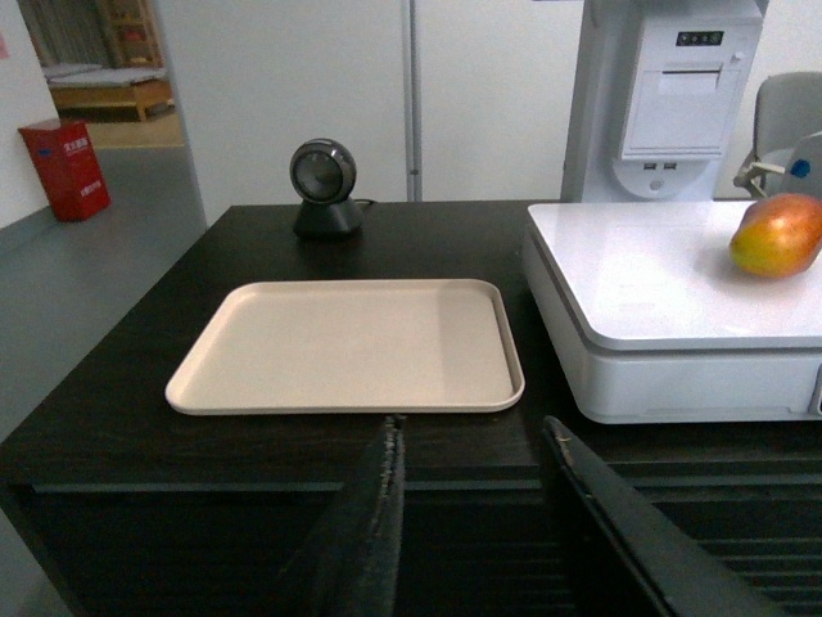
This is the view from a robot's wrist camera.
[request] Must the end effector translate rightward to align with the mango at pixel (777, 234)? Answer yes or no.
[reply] yes
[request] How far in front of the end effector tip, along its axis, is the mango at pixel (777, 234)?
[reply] 294 millimetres
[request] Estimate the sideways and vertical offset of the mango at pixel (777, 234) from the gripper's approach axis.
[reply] right: 264 millimetres, then down: 73 millimetres
